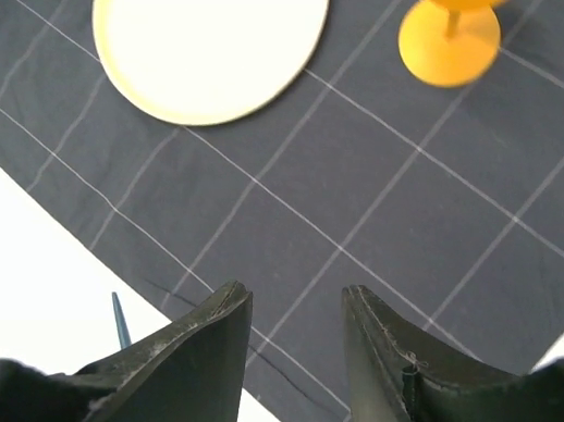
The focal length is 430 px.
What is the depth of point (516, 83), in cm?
31.7
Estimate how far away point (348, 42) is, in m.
0.343
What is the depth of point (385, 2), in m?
0.338
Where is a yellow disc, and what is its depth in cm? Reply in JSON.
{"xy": [441, 61], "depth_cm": 32.7}
